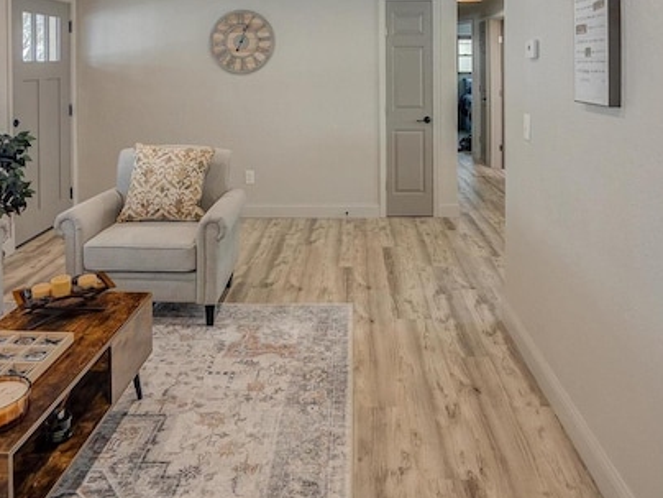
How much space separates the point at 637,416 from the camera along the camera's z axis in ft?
6.53

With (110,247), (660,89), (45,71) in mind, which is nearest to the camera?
(660,89)

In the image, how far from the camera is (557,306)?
284 cm

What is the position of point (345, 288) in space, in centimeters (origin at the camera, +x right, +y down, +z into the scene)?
(9, 25, 454)

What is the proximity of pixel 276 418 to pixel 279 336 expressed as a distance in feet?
3.00

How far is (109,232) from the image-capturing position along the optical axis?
12.7 ft

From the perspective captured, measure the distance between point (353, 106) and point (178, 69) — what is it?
1.74m

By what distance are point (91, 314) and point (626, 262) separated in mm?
1889

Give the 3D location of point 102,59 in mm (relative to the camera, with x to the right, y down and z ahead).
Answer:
(-2202, -1823, 6690)

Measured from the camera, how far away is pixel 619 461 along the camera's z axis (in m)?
2.13

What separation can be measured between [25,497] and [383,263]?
351 centimetres

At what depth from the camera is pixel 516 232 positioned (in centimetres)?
355

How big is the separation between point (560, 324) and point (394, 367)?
829 millimetres

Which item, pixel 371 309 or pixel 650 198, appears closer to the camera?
pixel 650 198

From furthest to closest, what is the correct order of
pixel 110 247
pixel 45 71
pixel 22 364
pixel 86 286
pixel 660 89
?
pixel 45 71 > pixel 110 247 > pixel 86 286 > pixel 22 364 > pixel 660 89

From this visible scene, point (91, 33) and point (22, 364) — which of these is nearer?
point (22, 364)

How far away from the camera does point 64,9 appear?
641cm

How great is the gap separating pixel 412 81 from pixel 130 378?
4738mm

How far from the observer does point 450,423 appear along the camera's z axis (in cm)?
273

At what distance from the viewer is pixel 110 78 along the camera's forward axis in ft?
22.0

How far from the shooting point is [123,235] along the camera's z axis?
3796 mm

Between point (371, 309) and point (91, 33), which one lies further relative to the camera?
point (91, 33)

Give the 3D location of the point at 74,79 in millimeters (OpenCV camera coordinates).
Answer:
(-2450, -1620, 6658)
